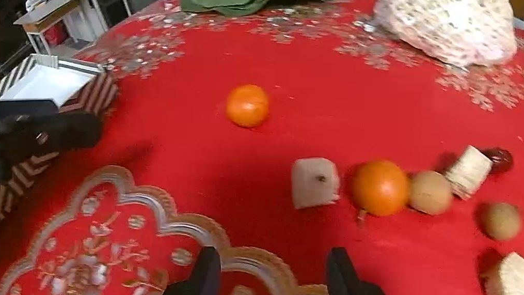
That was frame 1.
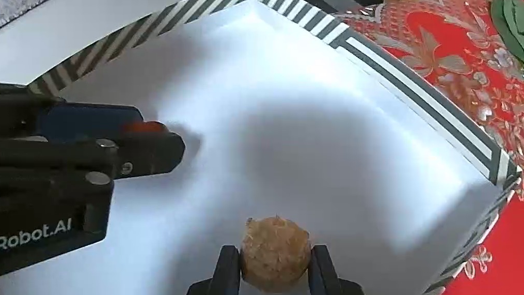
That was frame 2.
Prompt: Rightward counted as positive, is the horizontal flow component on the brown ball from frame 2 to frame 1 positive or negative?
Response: positive

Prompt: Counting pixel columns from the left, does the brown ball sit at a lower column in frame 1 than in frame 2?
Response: no

